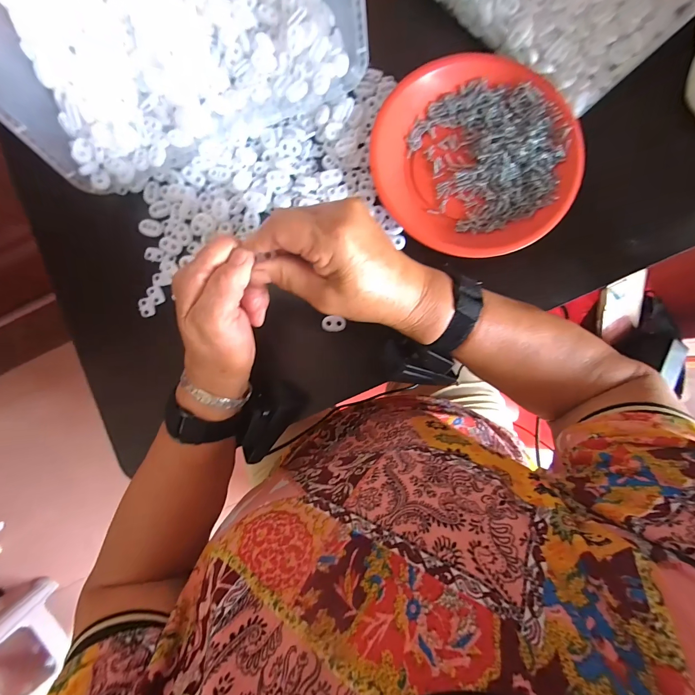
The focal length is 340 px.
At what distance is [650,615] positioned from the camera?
143 mm

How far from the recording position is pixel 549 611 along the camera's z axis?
0.15 metres

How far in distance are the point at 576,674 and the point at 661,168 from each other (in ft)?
1.83

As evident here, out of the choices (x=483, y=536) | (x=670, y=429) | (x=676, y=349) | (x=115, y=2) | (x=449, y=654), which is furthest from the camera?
(x=676, y=349)

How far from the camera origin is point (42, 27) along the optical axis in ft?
0.95

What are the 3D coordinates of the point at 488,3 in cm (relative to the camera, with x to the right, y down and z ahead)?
(13.4, -32.7, 31.9)

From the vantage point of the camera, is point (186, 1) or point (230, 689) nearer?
point (230, 689)

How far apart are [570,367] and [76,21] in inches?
20.34

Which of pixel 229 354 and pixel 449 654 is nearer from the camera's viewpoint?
pixel 449 654

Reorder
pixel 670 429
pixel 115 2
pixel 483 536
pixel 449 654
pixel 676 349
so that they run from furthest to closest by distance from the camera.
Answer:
pixel 676 349
pixel 115 2
pixel 670 429
pixel 483 536
pixel 449 654

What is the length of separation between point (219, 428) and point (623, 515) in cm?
26.8

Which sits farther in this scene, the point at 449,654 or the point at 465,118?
the point at 465,118

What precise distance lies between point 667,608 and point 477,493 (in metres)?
0.09

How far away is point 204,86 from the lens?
1.082 feet

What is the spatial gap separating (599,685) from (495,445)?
0.27 meters

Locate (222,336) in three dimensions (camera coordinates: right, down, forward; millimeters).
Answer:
(-82, -8, 222)

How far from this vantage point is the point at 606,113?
1.479 ft

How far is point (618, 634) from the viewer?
0.466ft

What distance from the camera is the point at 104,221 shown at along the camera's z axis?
36.5 cm

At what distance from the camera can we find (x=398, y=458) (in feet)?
0.85

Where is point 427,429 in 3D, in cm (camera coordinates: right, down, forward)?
(7.1, 7.3, 29.8)

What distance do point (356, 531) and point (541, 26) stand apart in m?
0.47

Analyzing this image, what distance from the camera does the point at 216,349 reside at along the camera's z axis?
0.22m
